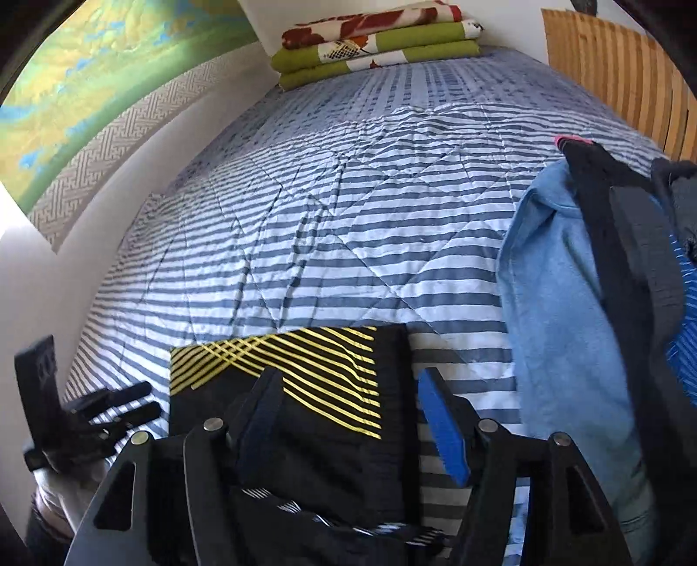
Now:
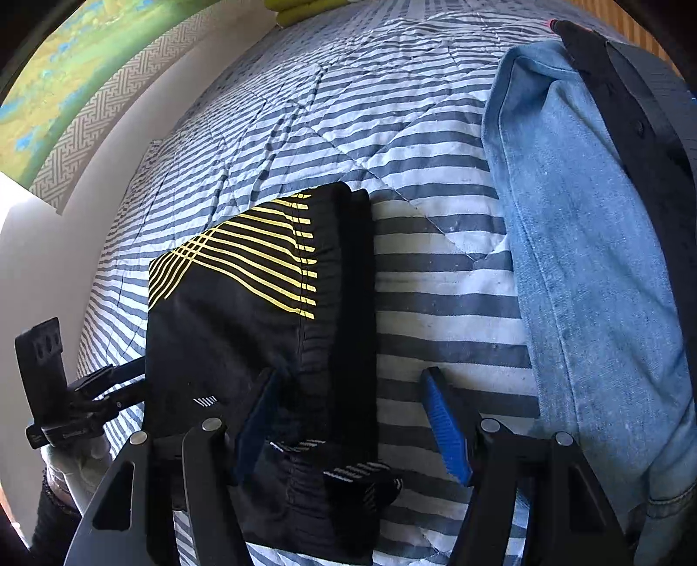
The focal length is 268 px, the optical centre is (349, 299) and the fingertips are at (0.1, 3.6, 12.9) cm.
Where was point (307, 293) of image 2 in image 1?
[371, 418]
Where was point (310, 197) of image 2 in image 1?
[372, 340]
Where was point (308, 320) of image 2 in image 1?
[375, 440]
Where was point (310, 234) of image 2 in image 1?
[373, 371]
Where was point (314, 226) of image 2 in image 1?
[378, 367]
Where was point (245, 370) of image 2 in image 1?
[308, 471]
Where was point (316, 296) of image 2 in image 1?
[381, 421]
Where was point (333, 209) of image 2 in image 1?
[395, 355]
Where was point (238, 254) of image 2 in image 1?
[290, 371]
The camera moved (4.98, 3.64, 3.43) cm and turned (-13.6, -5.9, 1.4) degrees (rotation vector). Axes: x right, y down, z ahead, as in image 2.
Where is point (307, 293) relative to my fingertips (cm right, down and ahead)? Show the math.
Match in image 1: (371, 418)
Lens distortion: small
With the camera's turn undone = (371, 418) rotated by (13.6, 5.9, -1.4) degrees = (399, 348)
Disparity in x = 399 - 307 = 92 px
Pixels from centre = 399 - 349 = 50 px
Depth = (focal length * move right - pixels from centre * move ahead) / disparity = (268 * 4.98 - 50 * 3.43) / 92 = (1334.64 - 171.5) / 92 = 1163.14 / 92 = 12.6 cm
Right of the camera = (x - centre x) * depth / focal length = (307 - 349) * 12.6 / 268 = -2.0 cm
Down from the camera = (y - centre y) * depth / focal length = (293 - 299) * 12.6 / 268 = -0.3 cm
Offset = (right, down, depth) - fingertips = (-2.0, -0.3, 12.6) - (0.1, 3.6, 12.9) = (-2.1, -3.9, -0.3) cm
Between the fingers? no
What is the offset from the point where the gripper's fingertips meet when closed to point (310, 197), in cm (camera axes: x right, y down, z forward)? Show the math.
Match in image 1: (372, 340)
Lens distortion: small
With the camera's turn undone = (372, 340) rotated by (13.6, 5.9, -1.4) degrees = (400, 275)
Disparity in x = 400 - 310 = 90 px
Pixels from centre = 400 - 349 = 51 px
Depth = (focal length * move right - pixels from centre * move ahead) / disparity = (268 * 4.98 - 51 * 3.43) / 90 = (1334.64 - 174.93) / 90 = 1159.71 / 90 = 12.9 cm
Right of the camera: about -2.0 cm
Down from the camera: about -5.2 cm
Offset = (right, down, depth) - fingertips = (-2.0, -5.2, 12.9) - (0.1, 3.6, 12.9) = (-2.1, -8.8, 0.0) cm
Between the fingers? no
